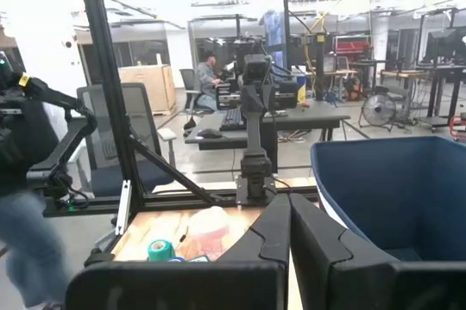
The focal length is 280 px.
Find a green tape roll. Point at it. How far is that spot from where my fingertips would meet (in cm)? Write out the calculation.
Where the fingertips would meet: at (288, 205), depth ≈ 10.9 cm
Green tape roll: at (161, 253), depth ≈ 59.7 cm
Ahead = object depth − fingertip depth = 59.7 − 10.9 = 48.8 cm
Right of the fingertips ≈ -22.1 cm
Down from the fingertips ≈ 18.7 cm
Straight-line distance = √(ahead² + right² + down²) = √(48.8² + (-22.1)² + 18.7²) = 56.7 cm
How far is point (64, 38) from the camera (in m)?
3.565
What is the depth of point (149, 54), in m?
4.209
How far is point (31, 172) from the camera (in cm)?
76.8
